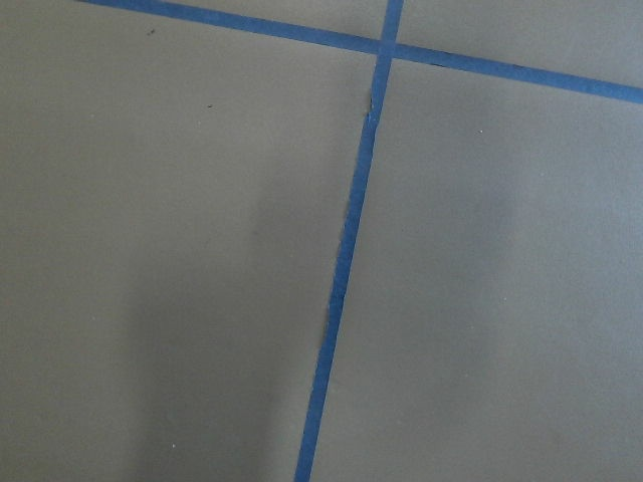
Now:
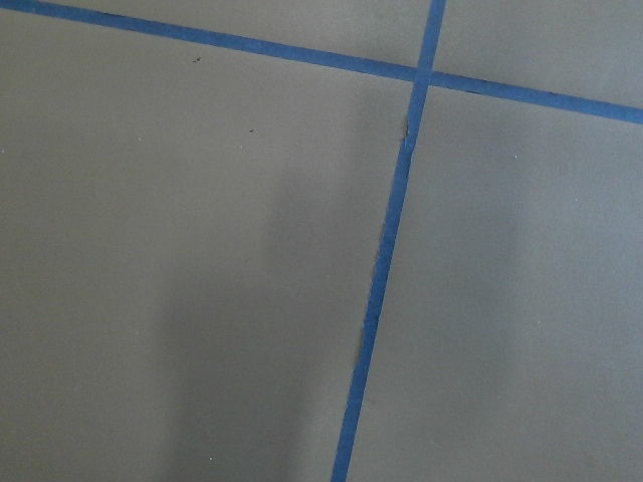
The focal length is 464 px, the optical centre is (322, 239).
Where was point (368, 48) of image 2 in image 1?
[330, 20]
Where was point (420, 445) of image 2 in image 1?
[387, 425]
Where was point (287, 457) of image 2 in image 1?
[253, 442]
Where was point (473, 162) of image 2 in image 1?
[438, 137]
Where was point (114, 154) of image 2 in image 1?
[65, 131]
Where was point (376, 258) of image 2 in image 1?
[340, 237]
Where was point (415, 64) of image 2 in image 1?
[378, 36]
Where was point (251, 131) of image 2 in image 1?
[210, 106]
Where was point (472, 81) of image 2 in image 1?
[437, 54]
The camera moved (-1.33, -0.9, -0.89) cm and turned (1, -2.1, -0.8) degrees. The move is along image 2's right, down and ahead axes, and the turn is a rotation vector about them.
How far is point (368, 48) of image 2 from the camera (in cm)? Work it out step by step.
In image 1: (330, 20)
Lens distortion: small
Corrected for the turn = (330, 20) rotated by (-1, 2.1, 0.8) degrees = (350, 30)
Parallax in x = 350 - 368 = -18 px
Pixels from centre = 350 - 322 = 28 px
Depth = (focal length * move right - pixels from centre * move ahead) / parallax = (464 * (-1.33) - 28 * (-0.89)) / (-18) = (-617.12 - (-24.92)) / (-18) = -592.2 / (-18) = 32.9 cm
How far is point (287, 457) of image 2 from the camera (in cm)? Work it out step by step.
In image 1: (253, 442)
Lens distortion: small
Corrected for the turn = (253, 442) rotated by (-1, 2.1, 0.8) degrees = (267, 450)
Parallax in x = 267 - 287 = -20 px
Pixels from centre = 267 - 322 = -55 px
Depth = (focal length * move right - pixels from centre * move ahead) / parallax = (464 * (-1.33) - (-55) * (-0.89)) / (-20) = (-617.12 - 48.95) / (-20) = -666.07 / (-20) = 33.3 cm
